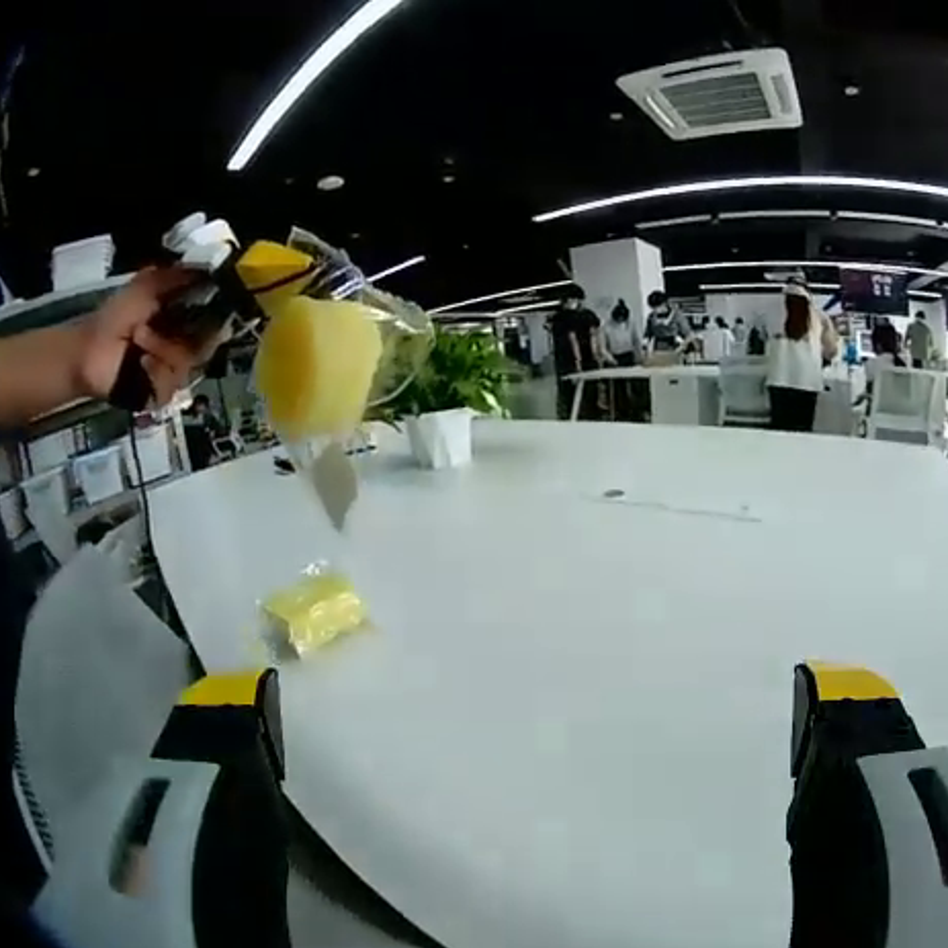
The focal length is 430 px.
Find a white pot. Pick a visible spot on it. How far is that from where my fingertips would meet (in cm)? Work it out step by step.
Where the fingertips would meet: pixel (573, 658), depth ~ 12.8 cm
White pot: pixel (441, 435), depth ~ 92.0 cm
Ahead = object depth - fingertip depth = 92.0 - 12.8 = 79.2 cm
Right of the fingertips ~ -22.0 cm
Down from the fingertips ~ -15.9 cm
Straight-line distance = sqrt(ahead**2 + right**2 + down**2) = sqrt(79.2**2 + (-22.0)**2 + (-15.9)**2) = 83.7 cm
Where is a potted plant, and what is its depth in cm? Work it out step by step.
Position in the image: (459, 383)
Edges: (414, 453), (495, 342)
Size in the image = sqrt((495 - 414)**2 + (453 - 342)**2) = 137 px
Real size ~ 30.6 cm
Distance from the camera = focal length * real size / size in the image = 430 * 30.6 / 137 = 96.0 cm
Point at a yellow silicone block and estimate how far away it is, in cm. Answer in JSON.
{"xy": [318, 357], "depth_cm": 18.5}
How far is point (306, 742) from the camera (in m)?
0.24
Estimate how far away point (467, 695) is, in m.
0.29
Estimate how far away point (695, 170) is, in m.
3.09
